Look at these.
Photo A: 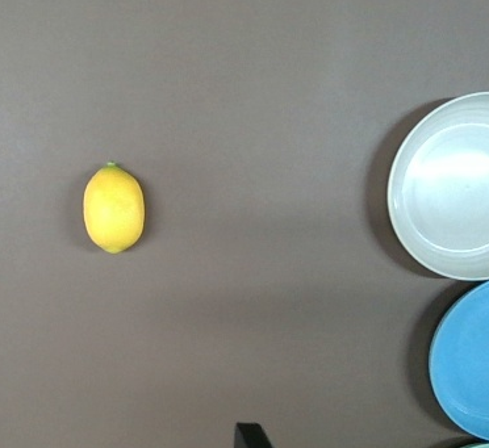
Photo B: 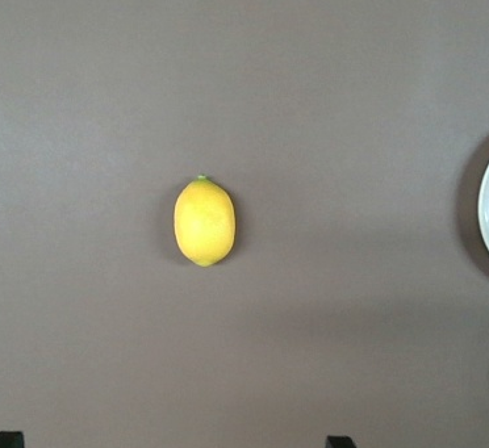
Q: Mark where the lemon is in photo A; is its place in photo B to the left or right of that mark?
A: right
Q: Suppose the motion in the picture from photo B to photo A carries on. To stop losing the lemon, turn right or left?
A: left
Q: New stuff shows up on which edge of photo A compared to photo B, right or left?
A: right
